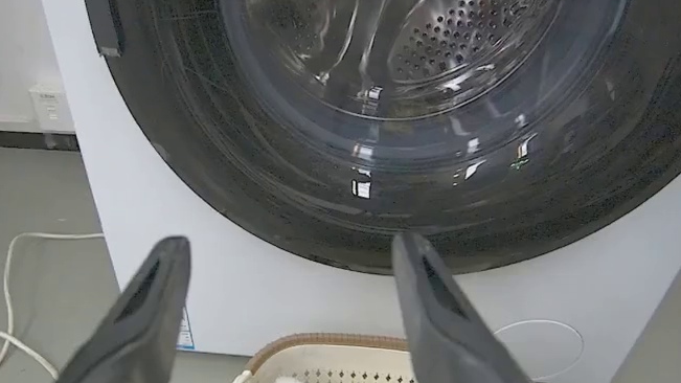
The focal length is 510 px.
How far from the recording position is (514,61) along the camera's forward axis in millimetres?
457

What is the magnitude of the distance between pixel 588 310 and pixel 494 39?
313 mm

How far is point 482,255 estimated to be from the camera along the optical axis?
46.7 cm

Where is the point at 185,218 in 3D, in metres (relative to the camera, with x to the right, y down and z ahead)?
(-0.161, 0.028, 0.523)

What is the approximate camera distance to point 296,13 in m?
0.45

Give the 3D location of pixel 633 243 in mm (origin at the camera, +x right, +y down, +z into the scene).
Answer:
(283, 51, 508)

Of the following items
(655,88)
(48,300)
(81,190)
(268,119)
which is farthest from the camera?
(81,190)

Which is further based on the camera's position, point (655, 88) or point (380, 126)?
point (380, 126)

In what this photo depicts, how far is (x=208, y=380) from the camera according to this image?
2.116 ft

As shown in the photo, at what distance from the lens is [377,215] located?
46.5 centimetres

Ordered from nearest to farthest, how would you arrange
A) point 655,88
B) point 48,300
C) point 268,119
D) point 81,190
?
point 655,88 < point 268,119 < point 48,300 < point 81,190

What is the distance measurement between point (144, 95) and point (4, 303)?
1.771ft

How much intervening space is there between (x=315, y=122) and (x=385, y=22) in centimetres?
10.8

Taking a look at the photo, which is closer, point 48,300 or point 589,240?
point 589,240

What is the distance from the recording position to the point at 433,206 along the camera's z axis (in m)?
0.46

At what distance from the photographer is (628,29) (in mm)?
401

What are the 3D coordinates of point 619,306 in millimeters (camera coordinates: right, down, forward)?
(299, 123, 557)

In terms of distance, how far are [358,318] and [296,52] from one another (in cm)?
30.5

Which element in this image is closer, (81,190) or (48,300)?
(48,300)

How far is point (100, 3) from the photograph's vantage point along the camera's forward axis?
372mm

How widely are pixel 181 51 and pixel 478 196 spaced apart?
0.907 feet

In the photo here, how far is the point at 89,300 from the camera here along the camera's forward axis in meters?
0.75

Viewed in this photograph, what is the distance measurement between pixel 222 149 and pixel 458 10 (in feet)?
0.76
